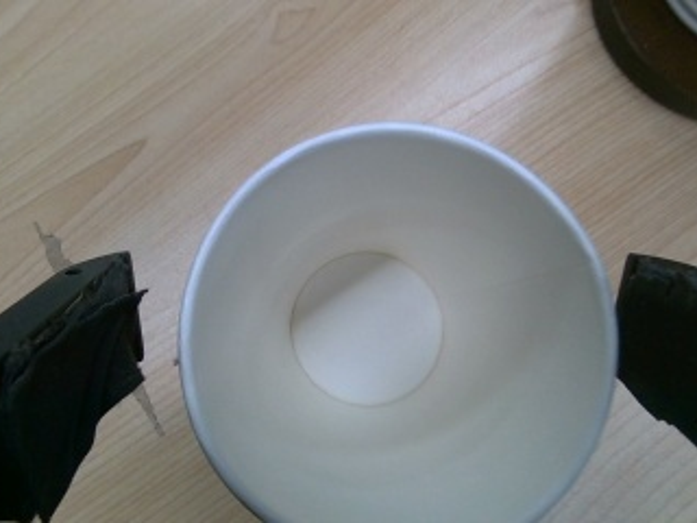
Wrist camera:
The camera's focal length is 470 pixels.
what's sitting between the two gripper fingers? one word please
cup

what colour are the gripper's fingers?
the gripper's fingers are black.

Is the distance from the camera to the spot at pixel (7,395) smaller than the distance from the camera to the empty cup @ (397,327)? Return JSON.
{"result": true}

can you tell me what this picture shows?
it's a view looking down into an empty white cup on a light wood surface, with a dark gripper finger on each side and part of a dark round object in the top right corner.

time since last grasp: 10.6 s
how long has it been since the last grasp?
it's been 10.6 s since the last grasp.

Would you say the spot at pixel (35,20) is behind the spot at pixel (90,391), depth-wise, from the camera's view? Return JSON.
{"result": true}

